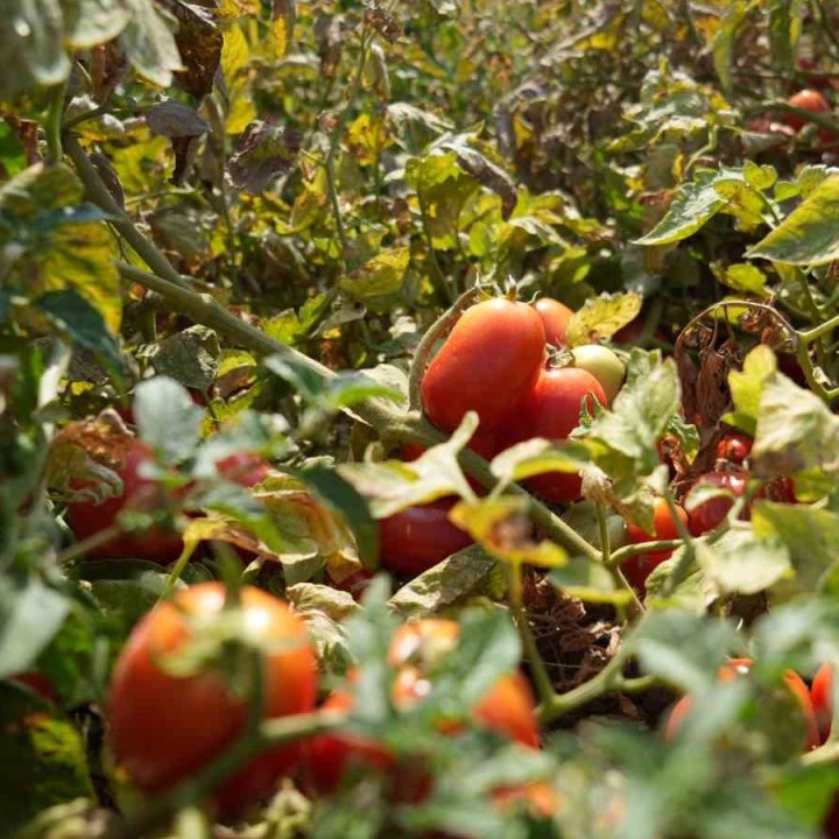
Prompt: How far should the jaws open to grab the ripe red tomato at 411,691? Tell me briefly.
Response: Something like 5.6cm.

Prompt: I'm curious how wide the orange-red tomato at 205,699 is. Tell me briefly.
Response: Around 5.8cm, I'd say.

